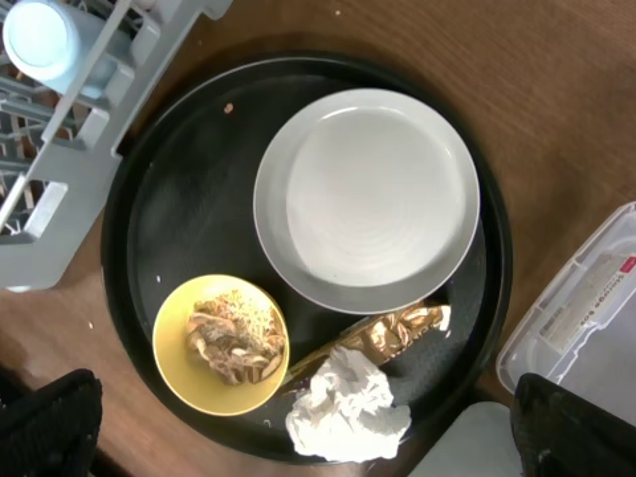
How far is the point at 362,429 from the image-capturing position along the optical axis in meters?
0.32

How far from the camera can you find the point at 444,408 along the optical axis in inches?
14.39

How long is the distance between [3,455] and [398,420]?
0.32 meters

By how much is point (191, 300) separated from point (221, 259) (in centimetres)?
4.7

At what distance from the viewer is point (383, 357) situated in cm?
36.6

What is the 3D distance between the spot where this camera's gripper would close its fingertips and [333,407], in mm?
261

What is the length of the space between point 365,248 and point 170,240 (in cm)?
18.5

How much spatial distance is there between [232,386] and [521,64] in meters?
0.37

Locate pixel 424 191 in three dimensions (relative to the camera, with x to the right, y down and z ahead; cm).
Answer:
(9.1, -4.0, 36.9)

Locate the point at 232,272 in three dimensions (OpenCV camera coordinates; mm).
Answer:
(-80, 32, 401)

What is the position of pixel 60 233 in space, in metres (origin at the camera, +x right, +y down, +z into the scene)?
(-0.235, -0.004, 0.382)

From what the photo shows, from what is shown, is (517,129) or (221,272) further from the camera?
(221,272)

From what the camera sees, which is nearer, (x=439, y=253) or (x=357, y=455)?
(x=357, y=455)

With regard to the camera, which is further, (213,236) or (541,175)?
(213,236)

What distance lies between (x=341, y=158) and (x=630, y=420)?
0.33 m

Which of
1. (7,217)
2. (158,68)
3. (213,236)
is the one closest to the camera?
(7,217)

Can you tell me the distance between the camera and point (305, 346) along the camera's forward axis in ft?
1.30

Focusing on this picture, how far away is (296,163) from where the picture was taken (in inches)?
15.11

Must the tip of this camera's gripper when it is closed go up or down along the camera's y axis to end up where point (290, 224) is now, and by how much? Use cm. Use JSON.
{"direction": "up", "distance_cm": 4.7}

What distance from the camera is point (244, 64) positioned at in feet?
1.22

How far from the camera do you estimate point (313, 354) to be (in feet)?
1.27

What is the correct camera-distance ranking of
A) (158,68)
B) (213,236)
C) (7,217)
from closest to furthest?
(7,217)
(158,68)
(213,236)

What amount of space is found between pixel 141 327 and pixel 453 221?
310 mm

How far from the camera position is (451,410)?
37.2 cm

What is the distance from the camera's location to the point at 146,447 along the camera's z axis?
1.403ft

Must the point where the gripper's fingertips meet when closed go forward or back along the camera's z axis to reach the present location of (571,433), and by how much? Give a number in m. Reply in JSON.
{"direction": "back", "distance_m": 0.019}

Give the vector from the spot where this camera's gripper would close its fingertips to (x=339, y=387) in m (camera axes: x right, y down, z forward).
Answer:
(0.020, 0.082, 0.242)
